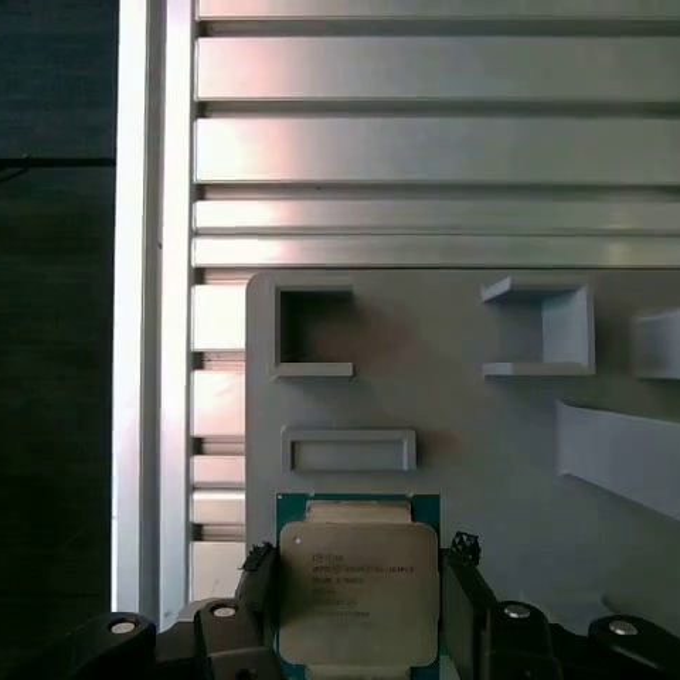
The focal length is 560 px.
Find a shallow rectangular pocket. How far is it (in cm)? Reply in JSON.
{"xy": [347, 451], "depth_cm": 24.4}
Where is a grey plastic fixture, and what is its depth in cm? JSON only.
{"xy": [439, 398], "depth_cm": 25.3}
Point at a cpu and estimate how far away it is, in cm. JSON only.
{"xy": [357, 597], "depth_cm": 15.1}
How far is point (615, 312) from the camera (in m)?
0.254
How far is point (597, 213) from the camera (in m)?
0.262
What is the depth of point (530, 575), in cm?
25.1
